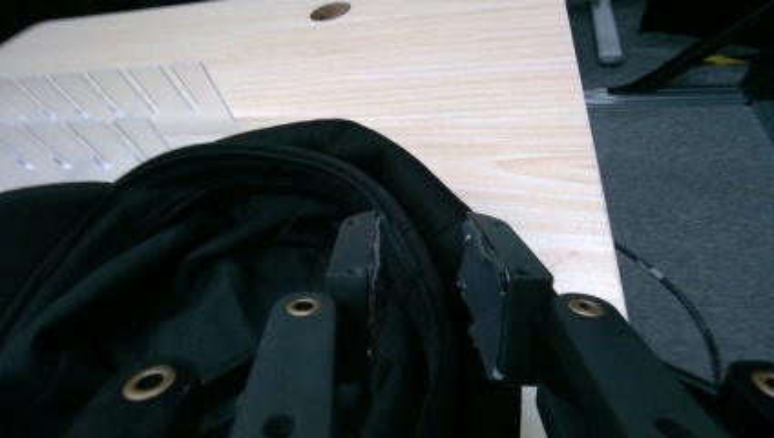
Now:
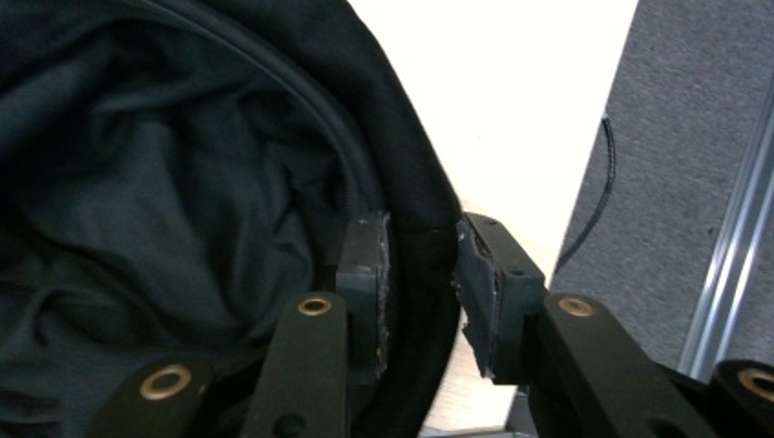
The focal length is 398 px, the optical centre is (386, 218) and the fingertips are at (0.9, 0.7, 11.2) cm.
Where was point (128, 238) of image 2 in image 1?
[197, 347]
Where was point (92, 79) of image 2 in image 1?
[186, 235]
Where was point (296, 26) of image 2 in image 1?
[326, 139]
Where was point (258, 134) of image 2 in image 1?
[308, 260]
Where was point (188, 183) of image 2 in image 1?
[250, 302]
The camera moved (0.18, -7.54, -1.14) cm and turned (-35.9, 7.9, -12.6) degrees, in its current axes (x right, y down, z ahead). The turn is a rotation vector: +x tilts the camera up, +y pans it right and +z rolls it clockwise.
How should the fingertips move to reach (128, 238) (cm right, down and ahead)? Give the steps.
Match in image 1: (197, 347)
Lens distortion: small
Corrected for the turn = (197, 347) rotated by (35.9, -7.9, 12.6) degrees = (119, 33)
Disparity in y = 33 − 238 = -205 px
Pixels from centre = 33 − 218 = -185 px
Depth = (focal length × move down − pixels from centre × move ahead) / disparity = (398 × (-7.54) − (-185) × (-1.14)) / (-205) = (-3000.92 − 210.9) / (-205) = -3211.82 / (-205) = 15.7 cm
Right of the camera = (x − centre x) × depth / focal length = (128 − 386) × 15.7 / 398 = -10.2 cm
Down from the camera = (y − centre y) × depth / focal length = (238 − 218) × 15.7 / 398 = 0.8 cm
Offset = (right, down, depth) − fingertips = (-10.2, 0.8, 15.7) − (0.9, 0.7, 11.2) = (-11.1, 0.1, 4.5) cm
Would closing now pinch that exact spot? no
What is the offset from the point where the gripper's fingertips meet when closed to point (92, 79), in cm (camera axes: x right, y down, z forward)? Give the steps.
Match in image 1: (186, 235)
Lens distortion: small
Corrected for the turn = (186, 235) rotated by (35.9, -7.9, 12.6) degrees = (81, -133)
Disparity in y = -133 − 79 = -212 px
Pixels from centre = -133 − 218 = -351 px
Depth = (focal length × move down − pixels from centre × move ahead) / disparity = (398 × (-7.54) − (-351) × (-1.14)) / (-212) = (-3000.92 − 400.14) / (-212) = -3401.06 / (-212) = 16.0 cm
Right of the camera ≈ -12.0 cm
Down from the camera ≈ -5.7 cm
Offset = (right, down, depth) − fingertips = (-12.0, -5.7, 16.0) − (0.9, 0.7, 11.2) = (-12.9, -6.4, 4.8) cm
Would closing now pinch that exact spot? no
